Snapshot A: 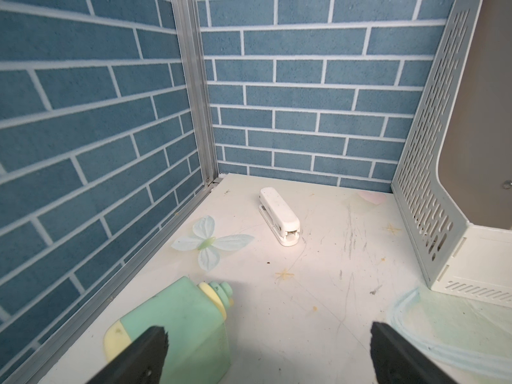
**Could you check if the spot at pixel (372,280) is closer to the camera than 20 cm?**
no

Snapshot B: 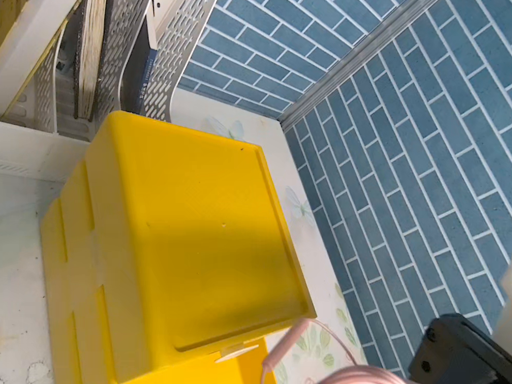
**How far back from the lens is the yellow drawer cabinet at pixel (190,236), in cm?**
about 30 cm

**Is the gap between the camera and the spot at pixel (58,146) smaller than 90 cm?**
yes

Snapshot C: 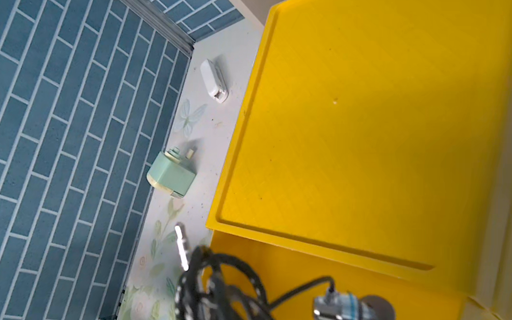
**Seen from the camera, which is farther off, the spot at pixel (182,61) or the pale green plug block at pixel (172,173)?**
the spot at pixel (182,61)

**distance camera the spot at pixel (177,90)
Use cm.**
about 92 cm

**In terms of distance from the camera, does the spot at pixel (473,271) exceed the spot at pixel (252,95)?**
no

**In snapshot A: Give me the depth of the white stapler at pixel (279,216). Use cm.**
about 31 cm

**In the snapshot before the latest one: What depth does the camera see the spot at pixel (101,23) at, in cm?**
about 42 cm

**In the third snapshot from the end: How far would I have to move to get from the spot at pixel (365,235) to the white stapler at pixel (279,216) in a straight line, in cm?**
about 14 cm

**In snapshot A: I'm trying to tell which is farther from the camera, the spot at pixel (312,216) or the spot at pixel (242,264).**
the spot at pixel (312,216)

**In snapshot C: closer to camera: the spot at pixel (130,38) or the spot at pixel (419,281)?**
the spot at pixel (419,281)

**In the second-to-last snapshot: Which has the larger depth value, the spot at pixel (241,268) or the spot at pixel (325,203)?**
the spot at pixel (325,203)

